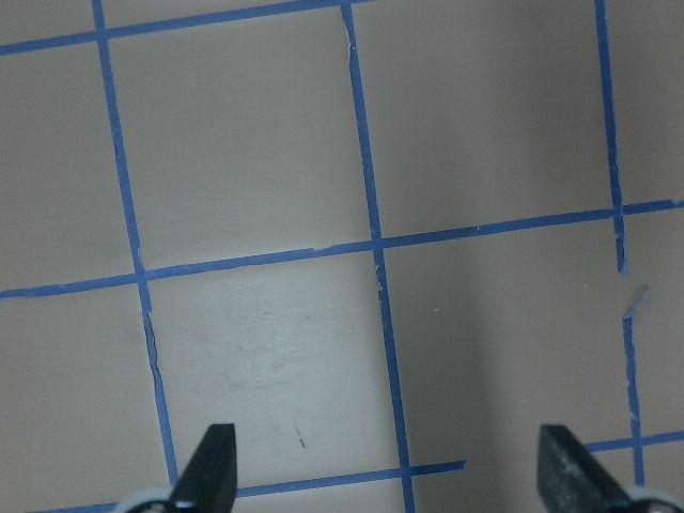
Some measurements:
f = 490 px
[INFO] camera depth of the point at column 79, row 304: 0.505 metres.
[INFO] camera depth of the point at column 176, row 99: 0.487 metres.
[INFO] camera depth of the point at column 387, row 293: 0.503 metres.
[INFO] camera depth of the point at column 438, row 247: 0.499 metres.
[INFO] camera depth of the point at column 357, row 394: 0.512 metres.
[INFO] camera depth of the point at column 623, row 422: 0.513 metres.
